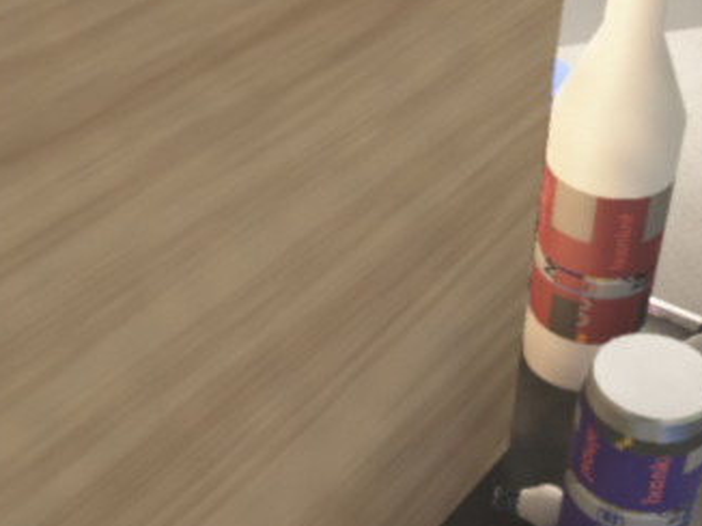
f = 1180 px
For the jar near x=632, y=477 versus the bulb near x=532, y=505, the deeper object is the bulb.
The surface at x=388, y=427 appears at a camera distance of 21.8 in.
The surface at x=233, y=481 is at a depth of 18.0 in.
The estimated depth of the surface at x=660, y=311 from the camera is 31.3 in.
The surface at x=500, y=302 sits 23.9 in from the camera.
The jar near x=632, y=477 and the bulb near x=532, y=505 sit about 4.8 in from each other.
